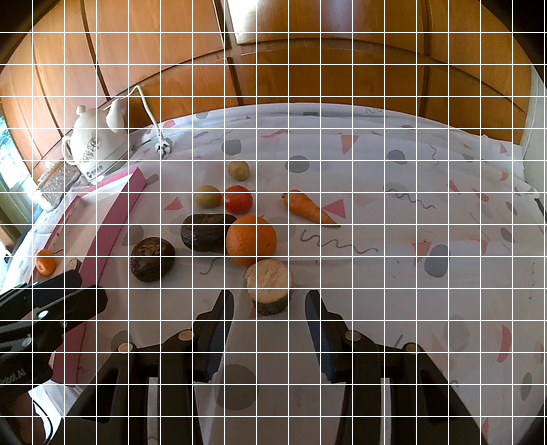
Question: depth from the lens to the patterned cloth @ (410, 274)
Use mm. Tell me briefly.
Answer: I'd estimate 139 mm.

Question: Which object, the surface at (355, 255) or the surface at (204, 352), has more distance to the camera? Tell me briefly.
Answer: The surface at (355, 255), it's more distant.

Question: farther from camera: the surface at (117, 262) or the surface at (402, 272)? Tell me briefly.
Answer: The farther one is the surface at (117, 262).

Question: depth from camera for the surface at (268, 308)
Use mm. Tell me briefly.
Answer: Roughly 130 mm.

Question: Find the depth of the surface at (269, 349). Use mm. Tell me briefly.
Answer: About 123 mm.

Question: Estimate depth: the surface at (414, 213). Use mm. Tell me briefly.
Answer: It's 180 mm away.

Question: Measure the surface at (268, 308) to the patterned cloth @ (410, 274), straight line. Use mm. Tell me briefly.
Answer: 115 mm

